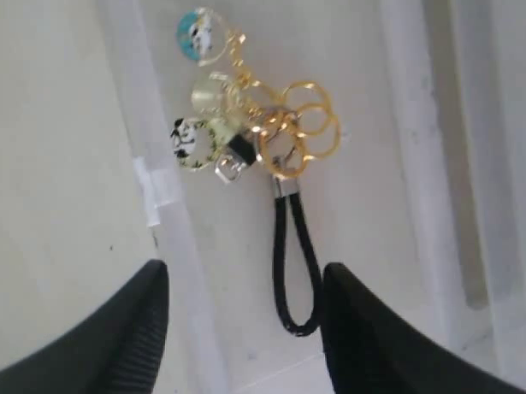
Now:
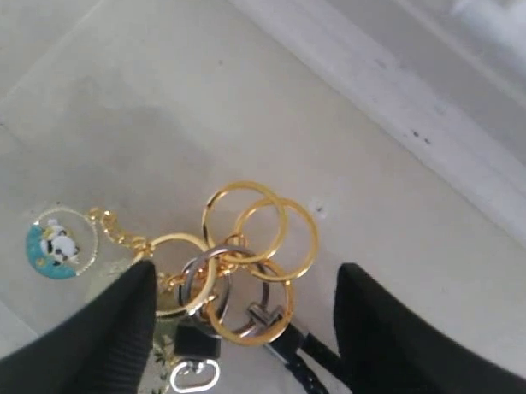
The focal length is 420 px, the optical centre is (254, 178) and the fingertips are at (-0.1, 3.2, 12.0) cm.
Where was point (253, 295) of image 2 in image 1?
[284, 151]
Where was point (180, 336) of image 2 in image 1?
[234, 140]
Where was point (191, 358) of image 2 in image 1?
[235, 155]
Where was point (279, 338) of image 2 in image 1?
[283, 181]
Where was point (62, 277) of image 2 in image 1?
[189, 56]
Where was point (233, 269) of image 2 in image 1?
[286, 129]
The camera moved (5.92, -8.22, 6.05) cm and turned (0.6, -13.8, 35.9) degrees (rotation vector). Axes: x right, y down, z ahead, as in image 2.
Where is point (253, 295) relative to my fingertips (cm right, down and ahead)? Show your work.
Same point in image 1: (284, 151)
Lens distortion: small
With the camera's turn undone = (284, 151) rotated by (-0.6, 13.8, -35.9) degrees = (361, 110)
Shift in y = 110 - 295 = -185 px
Pixels from centre = 110 - 178 = -68 px
Depth = (focal length * move down - pixels from centre * move ahead) / shift = (420 * (-8.22) - (-68) * 6.05) / (-185) = (-3452.4 - (-411.4)) / (-185) = -3041 / (-185) = 16.4 cm
Right of the camera = (x - centre x) * depth / focal length = (253 - 254) * 16.4 / 420 = 0.0 cm
Down from the camera = (y - centre y) * depth / focal length = (295 - 178) * 16.4 / 420 = 4.6 cm
Offset = (right, down, depth) - fingertips = (0.0, 4.6, 16.4) - (-0.1, 3.2, 12.0) = (0.1, 1.4, 4.4) cm
Between the fingers? no
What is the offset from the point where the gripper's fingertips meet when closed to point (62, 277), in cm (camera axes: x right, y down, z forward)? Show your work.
Same point in image 1: (189, 56)
Lens distortion: small
With the camera's turn undone = (189, 56) rotated by (-0.6, 13.8, -35.9) degrees = (228, 93)
Shift in y = 93 - 277 = -184 px
Pixels from centre = 93 - 178 = -85 px
Depth = (focal length * move down - pixels from centre * move ahead) / shift = (420 * (-8.22) - (-85) * 6.05) / (-184) = (-3452.4 - (-514.25)) / (-184) = -2938.15 / (-184) = 16.0 cm
Right of the camera = (x - centre x) * depth / focal length = (62 - 254) * 16.0 / 420 = -7.3 cm
Down from the camera = (y - centre y) * depth / focal length = (277 - 178) * 16.0 / 420 = 3.8 cm
Offset = (right, down, depth) - fingertips = (-7.3, 3.8, 16.0) - (-0.1, 3.2, 12.0) = (-7.2, 0.6, 4.0) cm
Between the fingers? no
